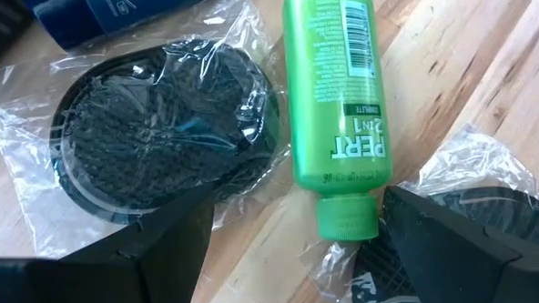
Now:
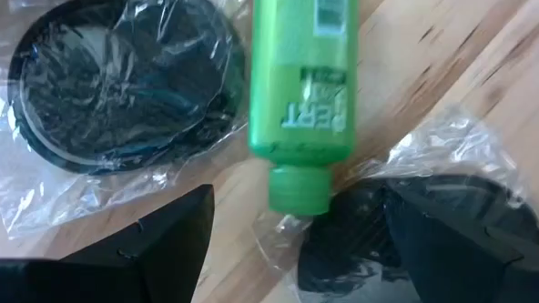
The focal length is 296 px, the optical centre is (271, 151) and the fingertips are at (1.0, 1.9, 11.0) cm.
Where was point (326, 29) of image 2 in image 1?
[358, 69]
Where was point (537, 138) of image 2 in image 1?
out of view
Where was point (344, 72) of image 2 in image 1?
[378, 104]
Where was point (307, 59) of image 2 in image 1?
[345, 96]
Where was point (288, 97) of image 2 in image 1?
[332, 131]
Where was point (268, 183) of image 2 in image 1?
[315, 214]
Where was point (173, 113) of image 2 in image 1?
[215, 156]
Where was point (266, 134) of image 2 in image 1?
[316, 167]
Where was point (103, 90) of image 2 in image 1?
[147, 140]
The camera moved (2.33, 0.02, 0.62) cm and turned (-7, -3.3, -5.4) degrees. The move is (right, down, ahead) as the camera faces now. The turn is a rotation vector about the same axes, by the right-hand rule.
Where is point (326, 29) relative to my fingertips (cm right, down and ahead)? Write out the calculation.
In image 1: (358, 69)
Lens distortion: small
With the camera's turn undone = (358, 69) rotated by (7, 3.3, 5.4) degrees = (391, 37)
Disparity in x = 391 − 326 = 65 px
Pixels from centre = 391 − 271 = 120 px
Depth = (focal length × move right − pixels from centre × move ahead) / disparity = (296 × 2.33 − 120 × 0.62) / 65 = (689.68 − 74.4) / 65 = 615.28 / 65 = 9.5 cm
Right of the camera = (x − centre x) × depth / focal length = (326 − 271) × 9.5 / 296 = 1.8 cm
Down from the camera = (y − centre y) × depth / focal length = (29 − 151) × 9.5 / 296 = -3.9 cm
Offset = (right, down, depth) − fingertips = (1.8, -3.9, 9.5) − (1.0, 1.9, 11.0) = (0.8, -5.8, -1.5) cm
Between the fingers? no
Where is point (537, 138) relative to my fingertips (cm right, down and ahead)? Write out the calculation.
In image 1: out of view, so can't triangulate
Estimated depth ≈ 11.8 cm
Right of the camera ≈ 10.8 cm
Down from the camera ≈ -0.5 cm
Offset = (right, down, depth) − fingertips = (10.8, -0.5, 11.8) − (1.0, 1.9, 11.0) = (9.8, -2.4, 0.8) cm
Between the fingers? no
